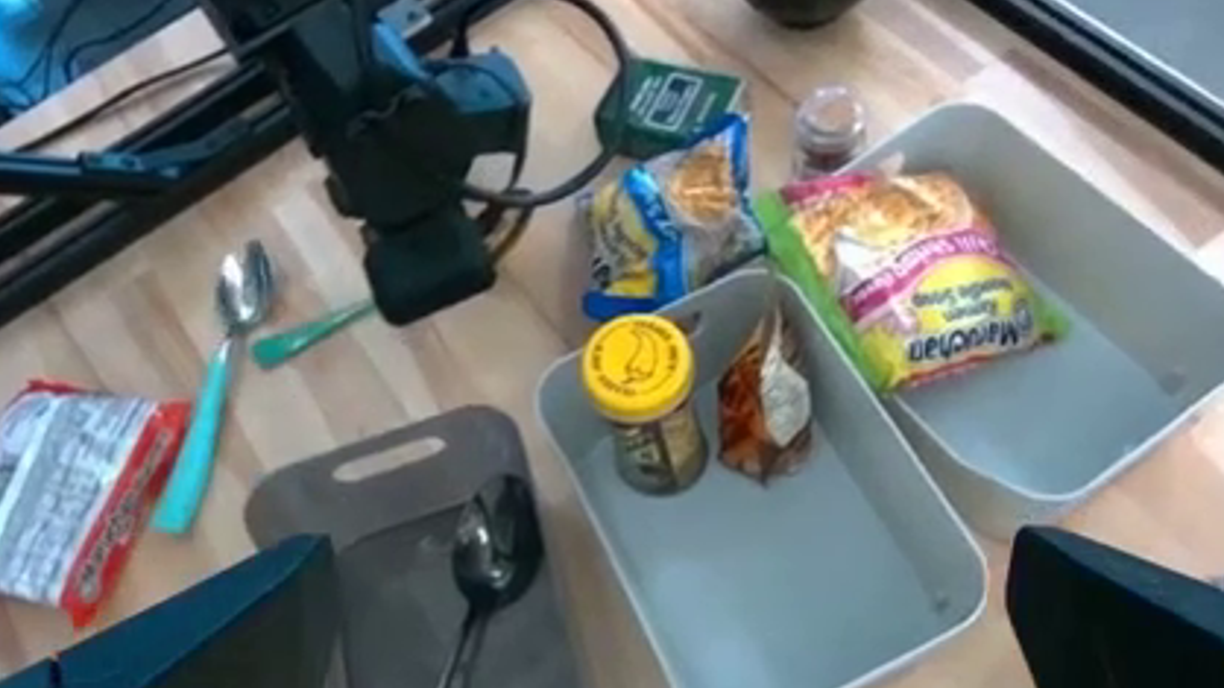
Does hugging the right side of the frame give more or less clearance from the teal handle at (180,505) than hugging the left side?
a) less
b) more
b)
If a finger tracing straight across the picture must touch the teal handle before the noodle packet at (666,221), does it start from the right or left?
a) right
b) left
b)
